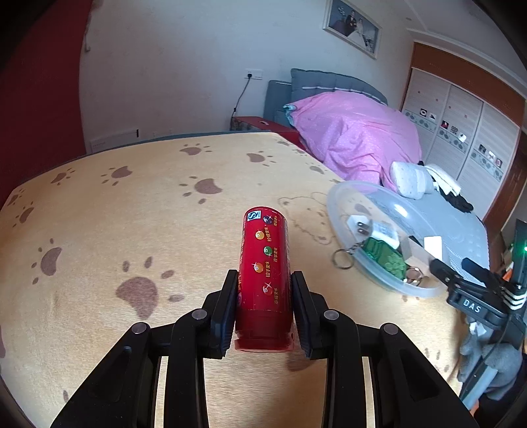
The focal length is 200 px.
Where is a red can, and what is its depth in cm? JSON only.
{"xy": [264, 311], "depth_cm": 9.2}
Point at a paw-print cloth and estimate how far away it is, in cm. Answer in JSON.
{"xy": [138, 233], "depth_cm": 19.9}
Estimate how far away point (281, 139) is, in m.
0.508
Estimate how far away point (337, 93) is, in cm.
144.9
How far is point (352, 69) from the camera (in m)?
1.749
